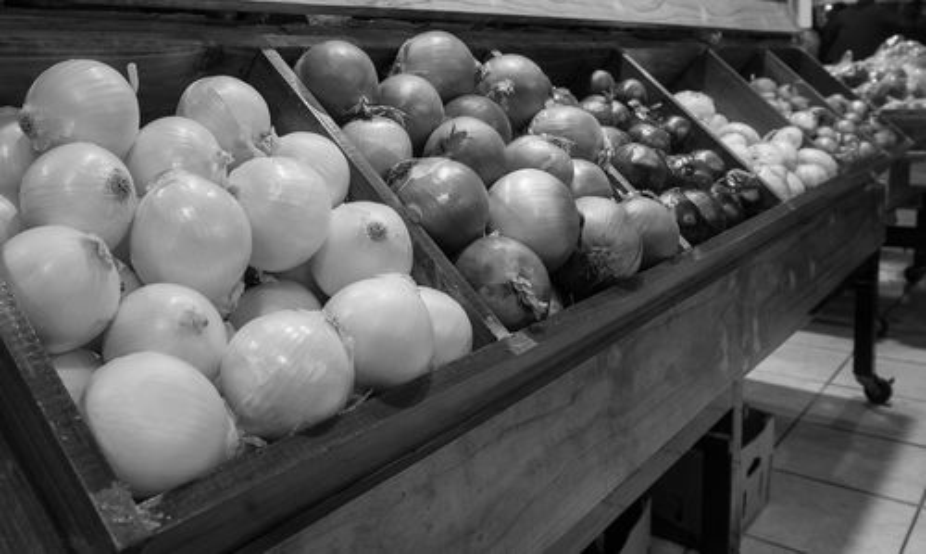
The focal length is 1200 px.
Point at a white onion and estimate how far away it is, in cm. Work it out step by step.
Pixel: (158, 421)
Opposite edges: (91, 378), (221, 462)
Size in pixels = √((221 - 91)² + (462 - 378)²) = 155 px
Physical size ≈ 9.5 cm
Distance from the camera = focal length · physical size / size in pixels = 1200 · 9.5 / 155 = 73.5 cm
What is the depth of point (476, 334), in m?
0.89
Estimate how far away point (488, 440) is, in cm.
86.4
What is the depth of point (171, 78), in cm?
95.7
